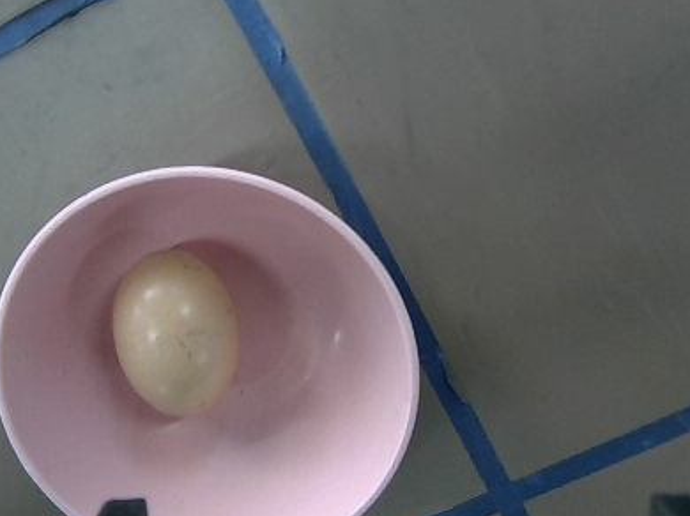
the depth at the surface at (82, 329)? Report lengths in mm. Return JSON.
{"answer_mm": 298}
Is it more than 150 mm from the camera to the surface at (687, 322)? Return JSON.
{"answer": true}
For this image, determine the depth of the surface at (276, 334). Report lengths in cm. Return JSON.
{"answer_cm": 30.2}
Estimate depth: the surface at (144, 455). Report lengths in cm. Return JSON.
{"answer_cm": 30.7}
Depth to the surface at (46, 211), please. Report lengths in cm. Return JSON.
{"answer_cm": 30.4}
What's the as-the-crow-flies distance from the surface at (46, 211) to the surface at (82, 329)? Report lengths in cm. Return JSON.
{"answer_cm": 4.7}
